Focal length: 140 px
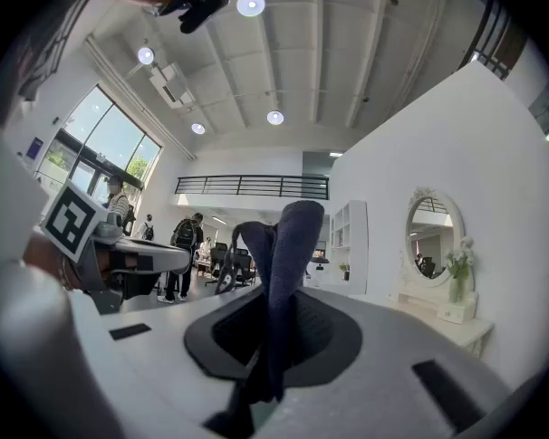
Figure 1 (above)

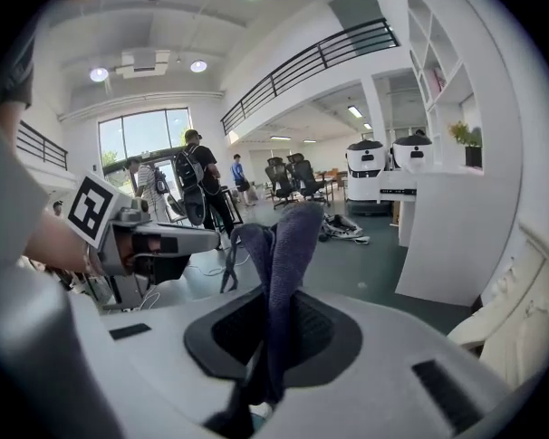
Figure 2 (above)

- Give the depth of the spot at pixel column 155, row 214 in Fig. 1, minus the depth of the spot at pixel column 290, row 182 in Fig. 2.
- 141 centimeters.
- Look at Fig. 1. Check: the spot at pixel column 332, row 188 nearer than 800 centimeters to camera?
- Yes.
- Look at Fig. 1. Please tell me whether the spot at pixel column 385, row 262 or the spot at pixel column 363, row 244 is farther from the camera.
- The spot at pixel column 363, row 244.
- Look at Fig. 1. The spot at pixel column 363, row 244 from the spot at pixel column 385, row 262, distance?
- 44 centimeters.
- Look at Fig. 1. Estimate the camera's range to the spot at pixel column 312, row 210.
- 10 centimeters.
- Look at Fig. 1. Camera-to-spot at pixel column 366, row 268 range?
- 150 centimeters.
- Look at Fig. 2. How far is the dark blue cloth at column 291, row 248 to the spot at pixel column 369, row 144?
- 214 centimeters.
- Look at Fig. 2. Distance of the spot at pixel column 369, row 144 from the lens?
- 147 centimeters.
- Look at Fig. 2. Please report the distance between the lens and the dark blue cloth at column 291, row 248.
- 10 centimeters.
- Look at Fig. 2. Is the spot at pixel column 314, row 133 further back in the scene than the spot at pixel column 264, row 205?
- Yes.
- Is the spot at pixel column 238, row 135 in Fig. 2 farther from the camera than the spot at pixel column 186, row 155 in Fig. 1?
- No.
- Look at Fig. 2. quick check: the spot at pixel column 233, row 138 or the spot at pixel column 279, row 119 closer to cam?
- The spot at pixel column 279, row 119.
